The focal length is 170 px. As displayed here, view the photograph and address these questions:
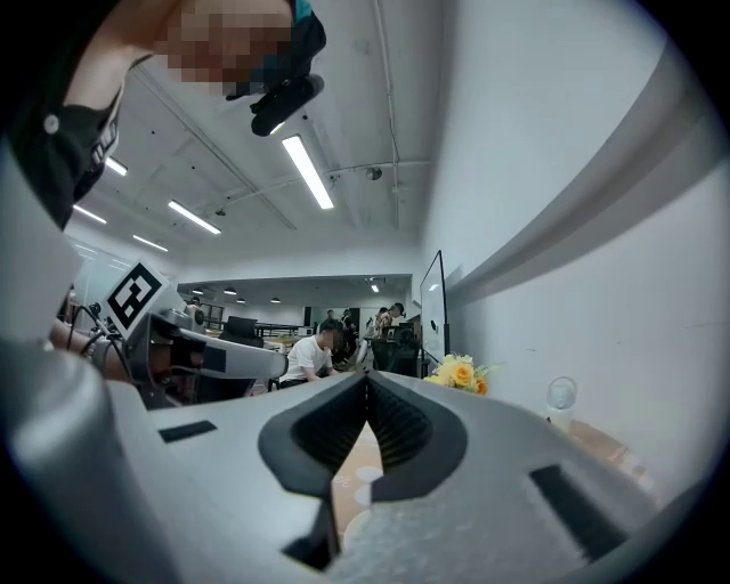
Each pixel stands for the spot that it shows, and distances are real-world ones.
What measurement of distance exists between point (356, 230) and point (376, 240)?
1.768 ft

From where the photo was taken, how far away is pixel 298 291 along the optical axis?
4.61 meters

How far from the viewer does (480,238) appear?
948 millimetres

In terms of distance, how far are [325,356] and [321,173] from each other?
2.28m

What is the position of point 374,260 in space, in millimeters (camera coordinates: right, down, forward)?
(164, -654, 3776)

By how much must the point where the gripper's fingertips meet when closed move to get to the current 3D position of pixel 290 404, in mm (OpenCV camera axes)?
(-26, -4, -45)

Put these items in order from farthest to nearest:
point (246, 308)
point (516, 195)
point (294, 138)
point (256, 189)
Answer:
point (246, 308) → point (256, 189) → point (294, 138) → point (516, 195)

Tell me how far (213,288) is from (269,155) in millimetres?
5128

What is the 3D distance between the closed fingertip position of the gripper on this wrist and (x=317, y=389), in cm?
3.4

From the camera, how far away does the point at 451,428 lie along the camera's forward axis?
4.8 cm

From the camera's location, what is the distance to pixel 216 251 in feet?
13.62

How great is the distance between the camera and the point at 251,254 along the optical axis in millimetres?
4047

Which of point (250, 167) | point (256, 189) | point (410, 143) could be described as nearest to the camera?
point (410, 143)

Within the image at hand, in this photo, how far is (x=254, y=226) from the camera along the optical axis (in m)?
3.91

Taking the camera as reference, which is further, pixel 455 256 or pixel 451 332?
pixel 451 332

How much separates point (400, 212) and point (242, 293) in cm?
507.8

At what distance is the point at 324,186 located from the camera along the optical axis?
218.9 cm

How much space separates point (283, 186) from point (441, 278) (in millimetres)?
3069

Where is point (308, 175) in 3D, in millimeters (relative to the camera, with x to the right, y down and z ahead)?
(-771, -1510, 1948)

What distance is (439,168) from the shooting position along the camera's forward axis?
63.74 inches

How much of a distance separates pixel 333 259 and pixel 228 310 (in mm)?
4037

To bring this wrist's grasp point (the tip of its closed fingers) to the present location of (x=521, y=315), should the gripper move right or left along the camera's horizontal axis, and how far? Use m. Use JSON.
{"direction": "right", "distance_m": 0.841}

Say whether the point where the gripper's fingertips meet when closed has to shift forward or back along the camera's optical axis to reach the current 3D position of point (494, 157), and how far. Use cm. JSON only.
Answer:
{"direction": "forward", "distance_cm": 53.1}

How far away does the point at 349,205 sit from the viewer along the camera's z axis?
10.237 ft

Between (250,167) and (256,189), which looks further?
(256,189)

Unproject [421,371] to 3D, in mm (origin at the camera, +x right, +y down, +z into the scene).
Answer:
(641, 964, 1881)

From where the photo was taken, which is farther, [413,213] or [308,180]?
[413,213]
